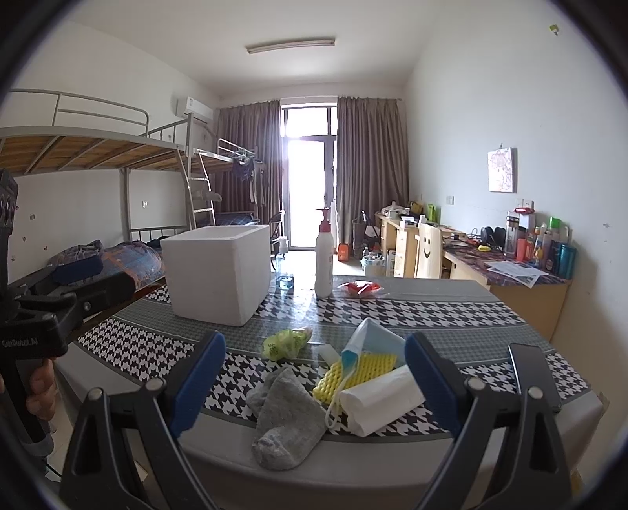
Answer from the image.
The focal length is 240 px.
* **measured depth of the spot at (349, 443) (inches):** 7.5
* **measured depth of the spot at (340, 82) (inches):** 126.9
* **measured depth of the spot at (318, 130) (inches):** 144.3
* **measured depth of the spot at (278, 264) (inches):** 132.0
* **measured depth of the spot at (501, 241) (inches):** 41.8
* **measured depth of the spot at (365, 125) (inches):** 133.6
